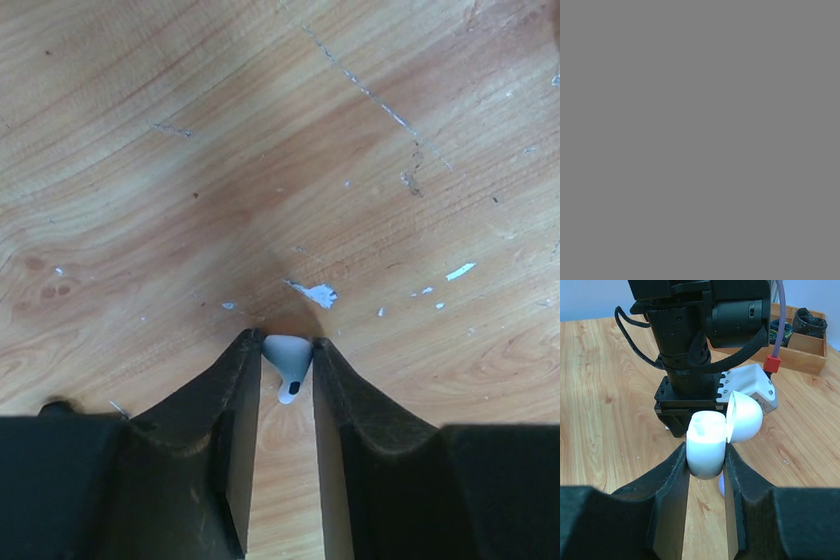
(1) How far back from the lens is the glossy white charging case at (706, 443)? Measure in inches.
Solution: 4.3
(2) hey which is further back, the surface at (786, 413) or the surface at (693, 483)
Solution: surface at (786, 413)
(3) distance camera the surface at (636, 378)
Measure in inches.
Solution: 18.8
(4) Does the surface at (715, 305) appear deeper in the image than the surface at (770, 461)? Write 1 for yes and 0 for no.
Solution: 0
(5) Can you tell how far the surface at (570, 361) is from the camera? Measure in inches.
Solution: 20.0
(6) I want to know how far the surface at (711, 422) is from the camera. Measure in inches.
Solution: 4.7
